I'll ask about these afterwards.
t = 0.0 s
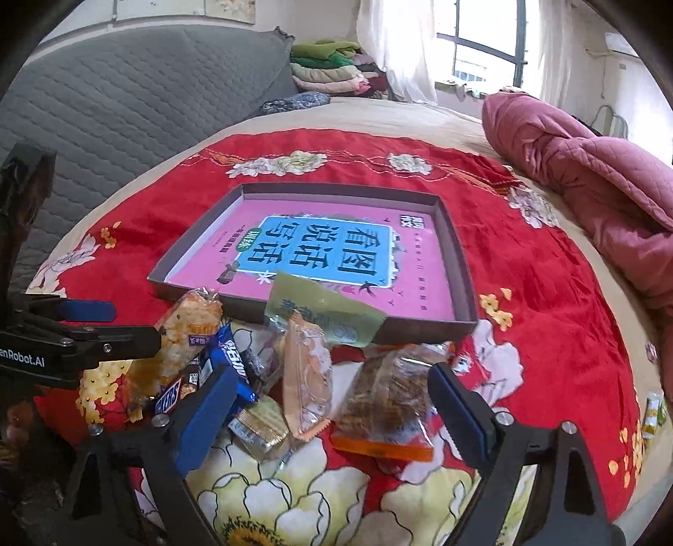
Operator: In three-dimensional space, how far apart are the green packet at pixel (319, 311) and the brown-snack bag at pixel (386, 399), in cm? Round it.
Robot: 7
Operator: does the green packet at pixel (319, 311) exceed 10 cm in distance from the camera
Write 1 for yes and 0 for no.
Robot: 1
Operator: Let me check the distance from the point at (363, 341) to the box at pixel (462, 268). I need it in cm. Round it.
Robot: 12
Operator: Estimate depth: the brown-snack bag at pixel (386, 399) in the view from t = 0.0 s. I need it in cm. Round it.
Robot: 13
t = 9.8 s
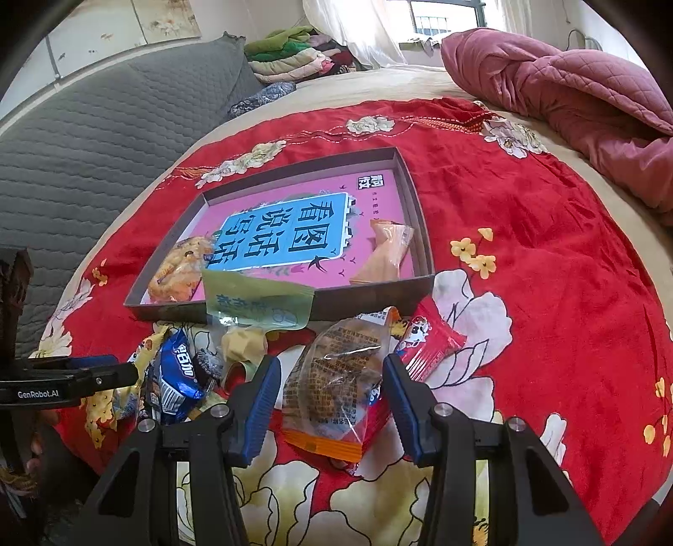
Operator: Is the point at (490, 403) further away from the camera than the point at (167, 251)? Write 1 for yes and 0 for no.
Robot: 0
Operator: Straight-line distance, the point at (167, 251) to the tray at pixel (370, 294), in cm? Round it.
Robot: 28
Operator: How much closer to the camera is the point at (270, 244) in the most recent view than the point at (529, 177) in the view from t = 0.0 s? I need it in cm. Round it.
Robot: 27
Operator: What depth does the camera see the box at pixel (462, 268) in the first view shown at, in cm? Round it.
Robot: 22
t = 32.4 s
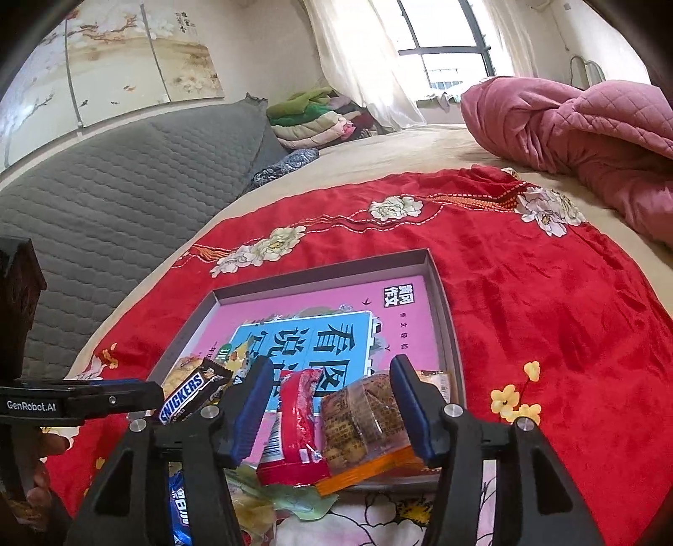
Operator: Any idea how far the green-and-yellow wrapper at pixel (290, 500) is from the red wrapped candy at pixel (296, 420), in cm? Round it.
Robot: 5
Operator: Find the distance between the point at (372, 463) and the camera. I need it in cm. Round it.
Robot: 10
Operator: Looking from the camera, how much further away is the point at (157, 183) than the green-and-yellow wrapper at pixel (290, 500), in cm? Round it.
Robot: 60
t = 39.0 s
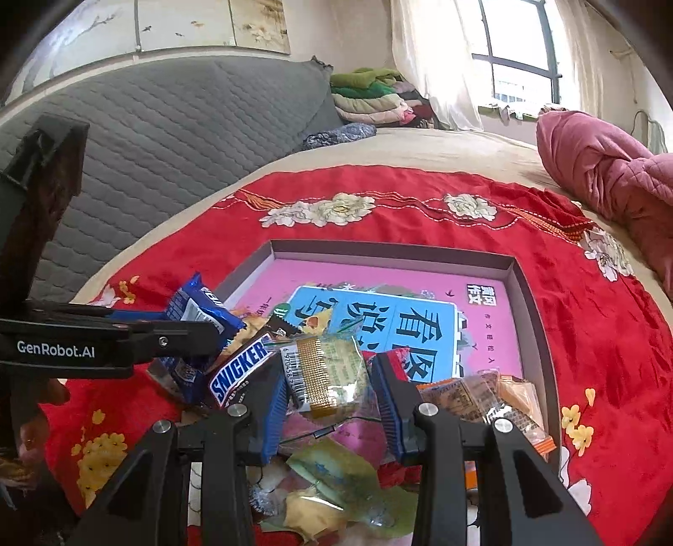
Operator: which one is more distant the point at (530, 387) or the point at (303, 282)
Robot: point at (303, 282)
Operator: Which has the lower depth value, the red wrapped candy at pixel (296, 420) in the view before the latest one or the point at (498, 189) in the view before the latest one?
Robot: red wrapped candy at pixel (296, 420) in the view before the latest one
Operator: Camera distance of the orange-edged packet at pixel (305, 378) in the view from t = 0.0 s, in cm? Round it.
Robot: 14
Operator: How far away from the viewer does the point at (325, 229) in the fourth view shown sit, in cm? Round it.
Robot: 38
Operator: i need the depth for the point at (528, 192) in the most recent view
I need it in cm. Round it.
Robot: 35
